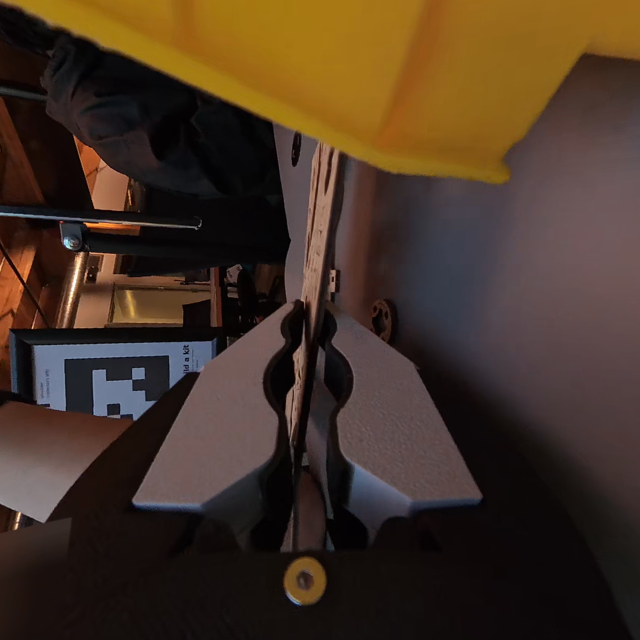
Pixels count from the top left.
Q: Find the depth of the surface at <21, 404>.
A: 21.9 cm
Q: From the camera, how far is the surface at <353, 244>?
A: 19.5 cm
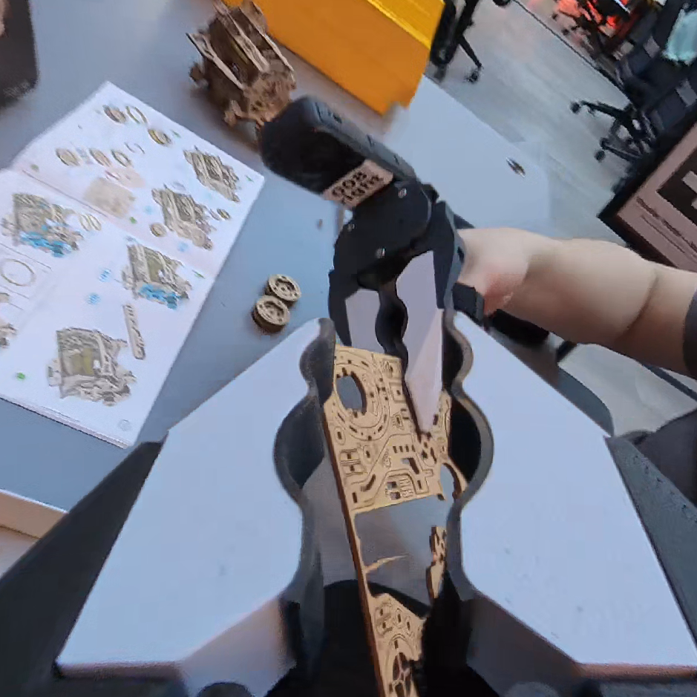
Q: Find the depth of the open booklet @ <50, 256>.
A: 37.6 cm
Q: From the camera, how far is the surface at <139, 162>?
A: 47.0 cm
